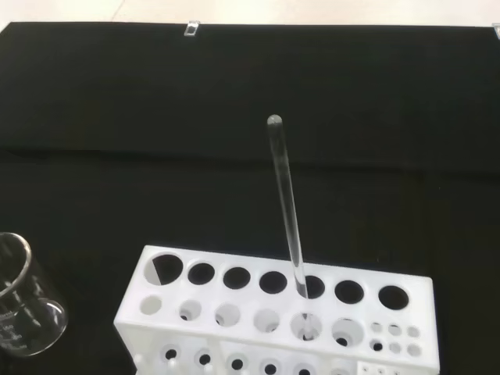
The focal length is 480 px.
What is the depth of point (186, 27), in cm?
82.2
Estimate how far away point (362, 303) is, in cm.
34.6
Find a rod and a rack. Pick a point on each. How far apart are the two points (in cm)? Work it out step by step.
Rod: pixel (287, 212), depth ≈ 29.3 cm
Rack: pixel (273, 308), depth ≈ 34.8 cm
Difference across the image ≈ 7.4 cm
Depth difference = 34.8 − 29.3 = 5.5 cm
Straight-line distance = √(difference across the image² + depth difference²) = √(7.4² + 5.5²) = 9.2 cm
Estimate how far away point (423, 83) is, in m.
0.671
